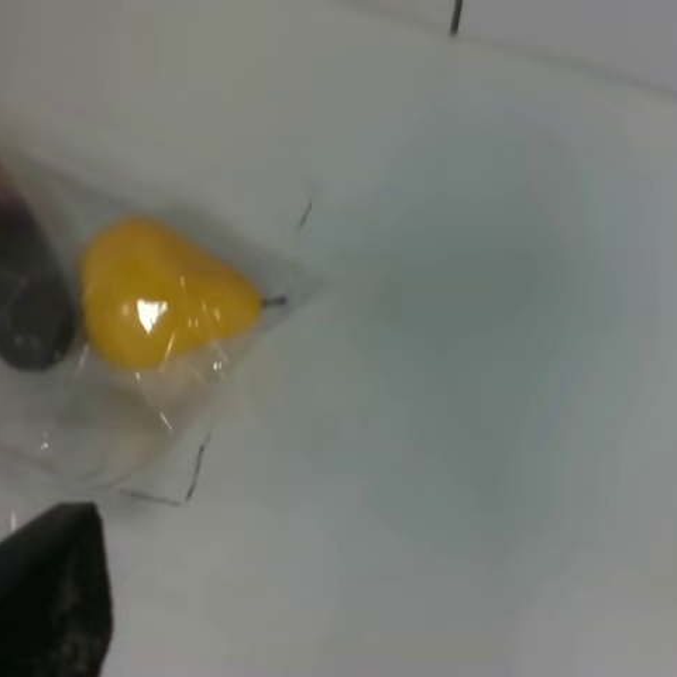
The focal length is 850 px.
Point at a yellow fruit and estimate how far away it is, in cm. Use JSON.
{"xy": [158, 296], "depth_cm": 44.6}
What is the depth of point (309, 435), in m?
0.46
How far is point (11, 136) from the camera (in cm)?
53.9
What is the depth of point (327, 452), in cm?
45.3
